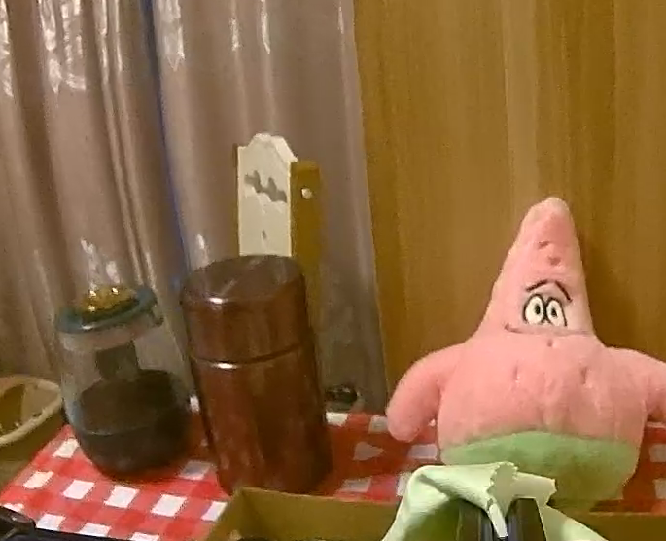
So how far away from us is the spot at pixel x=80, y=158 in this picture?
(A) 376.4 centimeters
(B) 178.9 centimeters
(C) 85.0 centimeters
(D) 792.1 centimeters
(B)
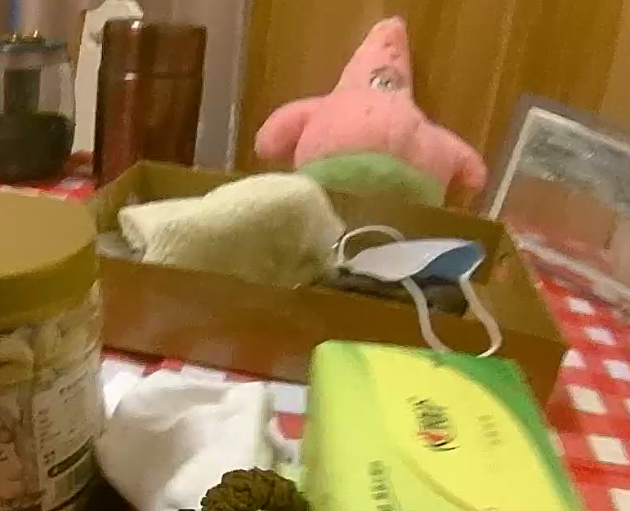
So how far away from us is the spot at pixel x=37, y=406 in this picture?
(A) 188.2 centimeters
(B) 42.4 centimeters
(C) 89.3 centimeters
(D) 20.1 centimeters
(D)
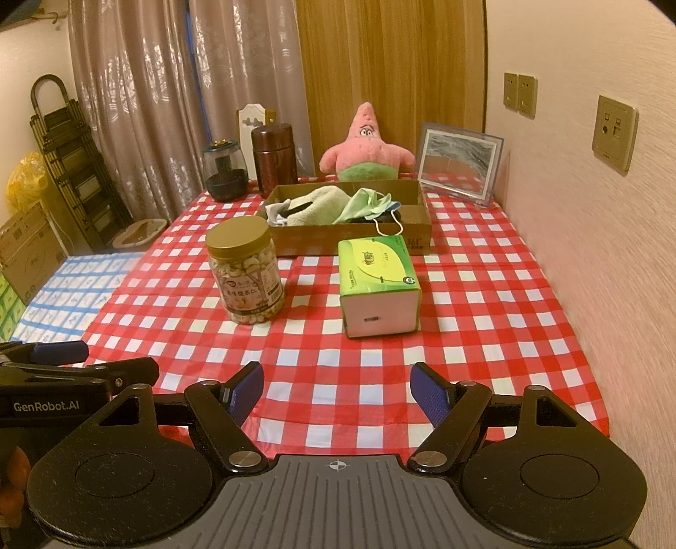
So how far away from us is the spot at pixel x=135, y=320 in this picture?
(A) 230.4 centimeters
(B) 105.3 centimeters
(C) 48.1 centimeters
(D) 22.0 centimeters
(C)
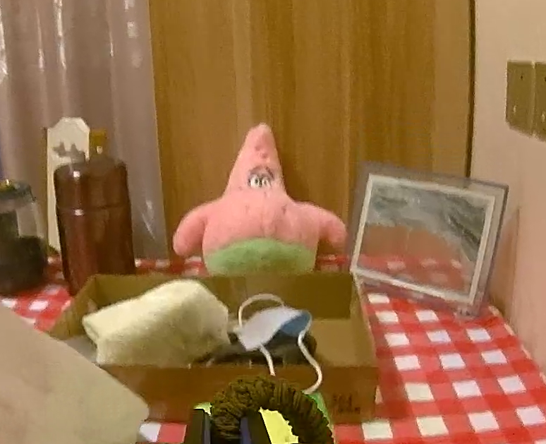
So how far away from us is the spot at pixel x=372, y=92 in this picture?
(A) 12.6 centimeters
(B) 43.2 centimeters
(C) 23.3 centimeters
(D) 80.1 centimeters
(D)
